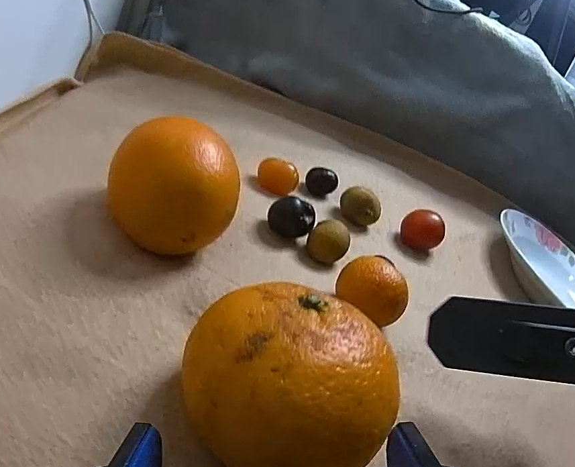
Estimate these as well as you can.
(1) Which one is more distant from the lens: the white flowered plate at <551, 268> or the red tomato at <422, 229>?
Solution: white flowered plate
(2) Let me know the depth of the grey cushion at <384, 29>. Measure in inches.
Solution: 14.1
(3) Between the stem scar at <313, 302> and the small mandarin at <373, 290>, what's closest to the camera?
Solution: stem scar
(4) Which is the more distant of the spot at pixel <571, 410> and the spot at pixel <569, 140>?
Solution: spot at pixel <569, 140>
